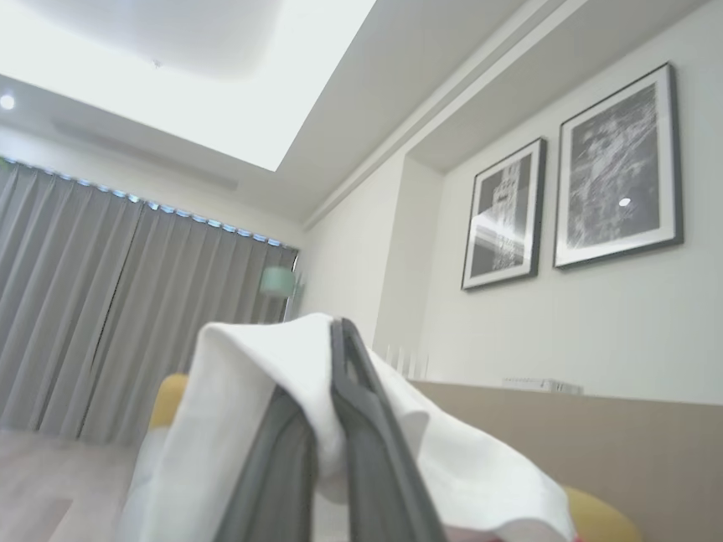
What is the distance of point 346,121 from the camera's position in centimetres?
265.0

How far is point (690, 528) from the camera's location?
75.4 centimetres

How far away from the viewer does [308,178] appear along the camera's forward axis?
333.5 centimetres

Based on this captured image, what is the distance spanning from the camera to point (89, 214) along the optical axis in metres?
3.368

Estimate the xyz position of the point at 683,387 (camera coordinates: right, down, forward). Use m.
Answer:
(0.823, 0.299, 1.082)

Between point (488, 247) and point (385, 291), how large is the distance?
563mm

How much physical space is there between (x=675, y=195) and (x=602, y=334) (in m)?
0.453

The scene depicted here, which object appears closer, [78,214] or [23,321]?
[23,321]

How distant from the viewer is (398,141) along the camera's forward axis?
2565 millimetres

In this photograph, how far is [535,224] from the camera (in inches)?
67.88

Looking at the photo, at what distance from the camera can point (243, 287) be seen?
3852 mm

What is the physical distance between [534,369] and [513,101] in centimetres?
121.4

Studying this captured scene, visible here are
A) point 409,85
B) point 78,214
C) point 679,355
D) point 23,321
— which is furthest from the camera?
point 78,214

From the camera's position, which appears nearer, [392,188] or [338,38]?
[338,38]

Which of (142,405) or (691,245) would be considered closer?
(691,245)

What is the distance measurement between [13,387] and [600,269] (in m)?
3.871

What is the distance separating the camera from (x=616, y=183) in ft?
4.791

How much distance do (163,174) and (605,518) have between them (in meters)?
3.925

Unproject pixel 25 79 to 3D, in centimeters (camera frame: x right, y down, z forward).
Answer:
(-229.3, -132.5, 260.4)

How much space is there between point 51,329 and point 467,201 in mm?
3275

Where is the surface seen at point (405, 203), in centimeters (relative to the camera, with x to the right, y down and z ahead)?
(24.0, -38.3, 238.4)

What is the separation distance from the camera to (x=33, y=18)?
2.121 meters

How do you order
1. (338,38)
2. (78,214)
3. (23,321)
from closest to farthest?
(338,38), (23,321), (78,214)
